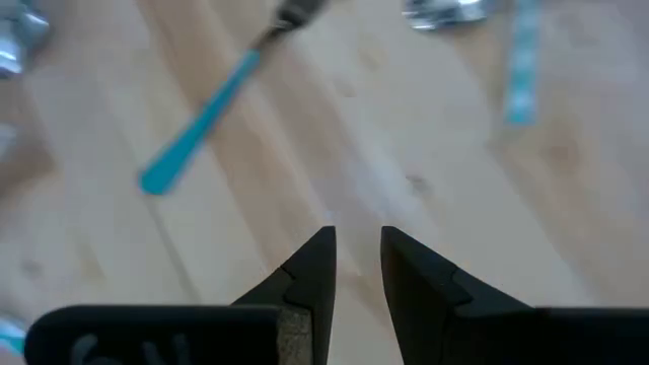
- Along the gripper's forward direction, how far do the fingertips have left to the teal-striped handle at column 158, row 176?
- ~0.095 metres
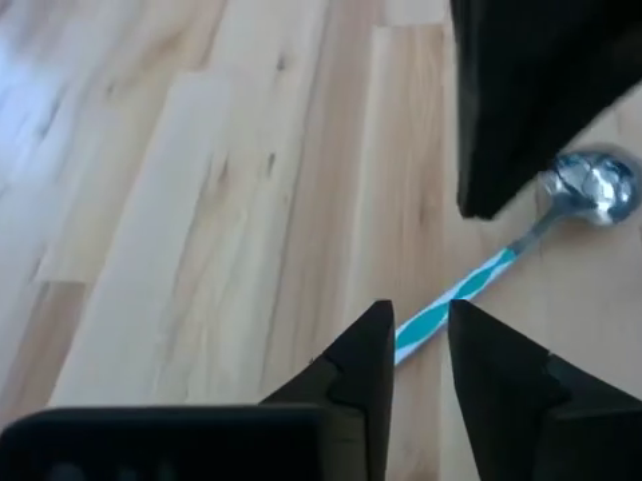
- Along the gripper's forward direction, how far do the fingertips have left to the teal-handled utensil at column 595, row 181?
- ~0.093 metres
